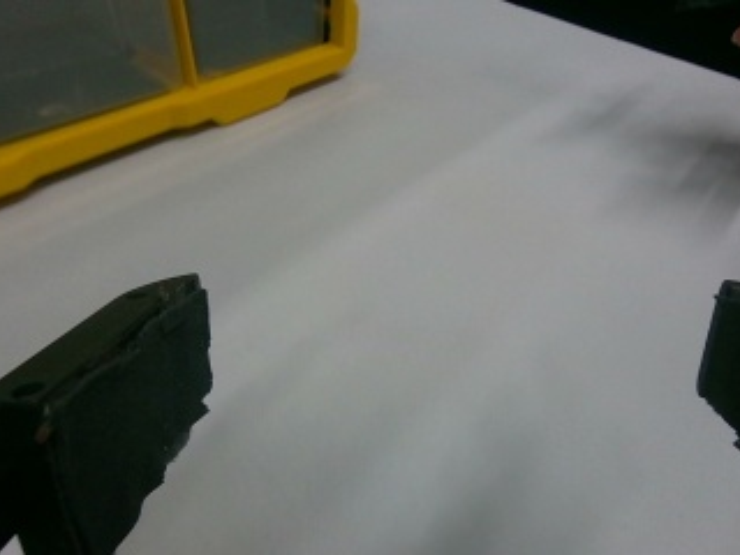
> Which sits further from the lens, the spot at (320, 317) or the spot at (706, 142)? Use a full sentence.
Comparing the spot at (706, 142) with the spot at (320, 317), the object at greater depth is the spot at (706, 142).
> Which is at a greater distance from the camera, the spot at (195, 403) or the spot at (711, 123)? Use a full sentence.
Of the spot at (195, 403) and the spot at (711, 123), the one with the larger depth is the spot at (711, 123).
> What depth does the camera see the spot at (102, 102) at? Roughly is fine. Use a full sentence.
Along the camera's viewing axis, the spot at (102, 102) is 11 inches out.
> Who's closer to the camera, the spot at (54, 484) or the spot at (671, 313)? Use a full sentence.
Between the spot at (671, 313) and the spot at (54, 484), the nearer to the camera turns out to be the spot at (54, 484).
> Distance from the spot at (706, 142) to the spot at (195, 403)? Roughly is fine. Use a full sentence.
The distance of the spot at (195, 403) from the spot at (706, 142) is about 17 inches.
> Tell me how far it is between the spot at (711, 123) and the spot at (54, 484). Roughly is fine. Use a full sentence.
The real-world distance between the spot at (711, 123) and the spot at (54, 484) is approximately 19 inches.
